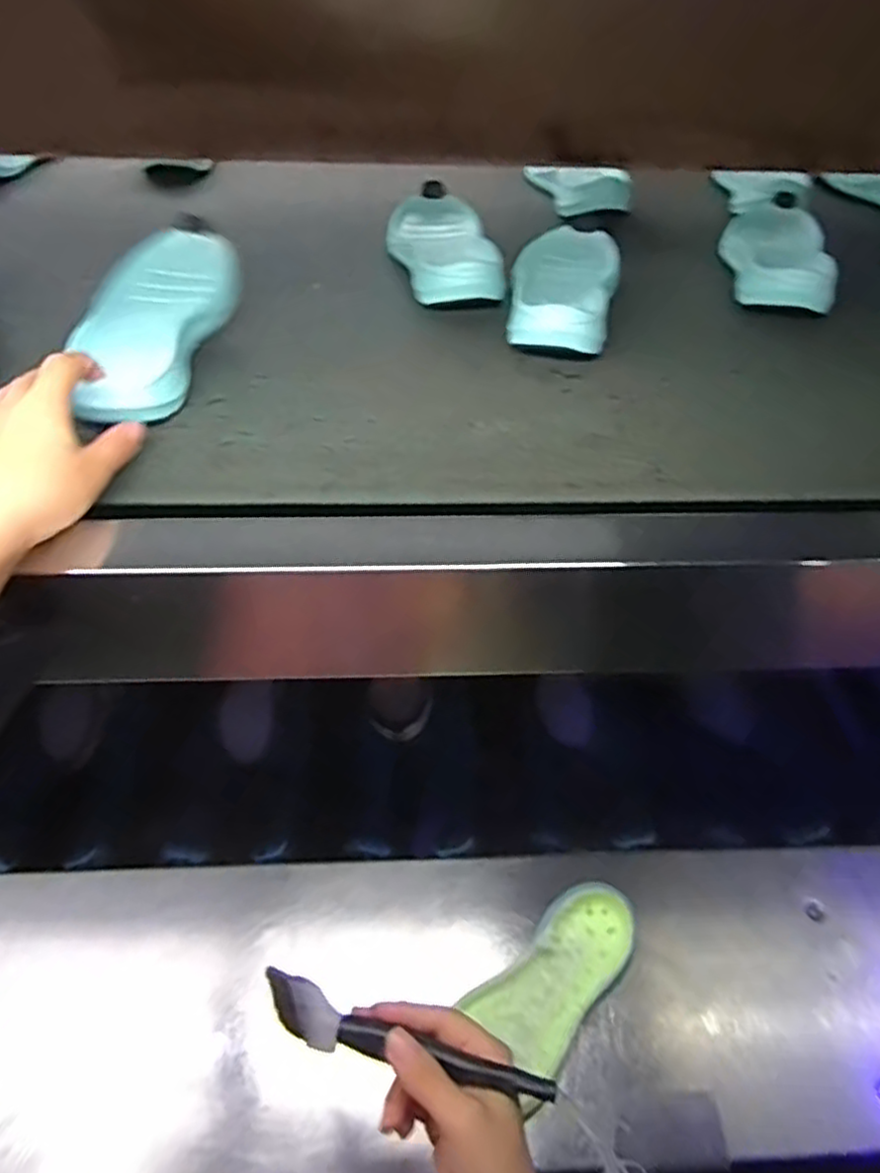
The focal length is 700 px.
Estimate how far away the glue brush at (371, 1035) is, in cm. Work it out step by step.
Edge pixels: (268, 983), (553, 1102)
Real size across the line of sight ≈ 17.2 cm
Size in pixels = sqrt((553 - 268)^2 + (1102 - 983)^2) = 309 px
Depth = focal length * real size / size in pixels = 700 * 17.2 / 309 = 39.0 cm
